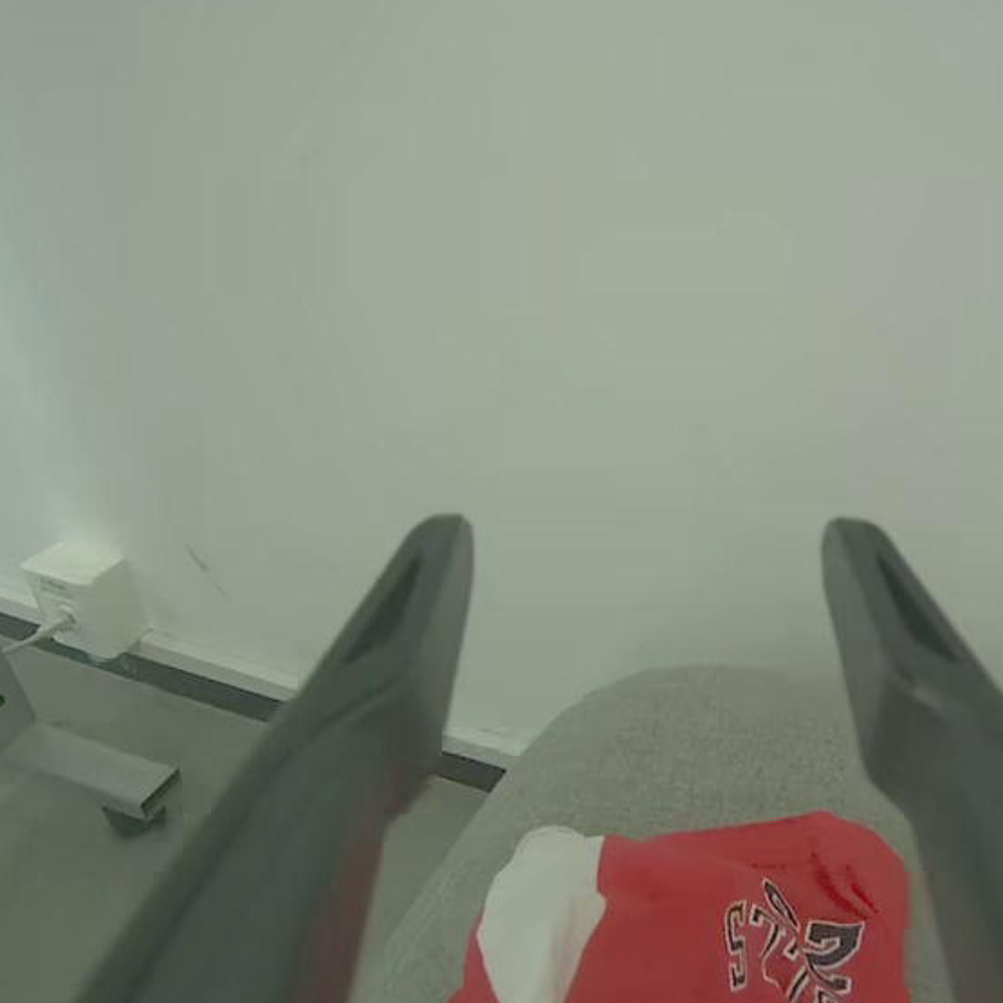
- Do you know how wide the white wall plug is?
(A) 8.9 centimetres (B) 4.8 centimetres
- (A)
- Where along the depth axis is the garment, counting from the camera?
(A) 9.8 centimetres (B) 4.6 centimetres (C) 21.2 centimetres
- (C)
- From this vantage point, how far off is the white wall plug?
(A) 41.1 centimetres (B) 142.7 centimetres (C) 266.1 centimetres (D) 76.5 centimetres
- (D)
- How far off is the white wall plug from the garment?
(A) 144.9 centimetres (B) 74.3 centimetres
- (B)
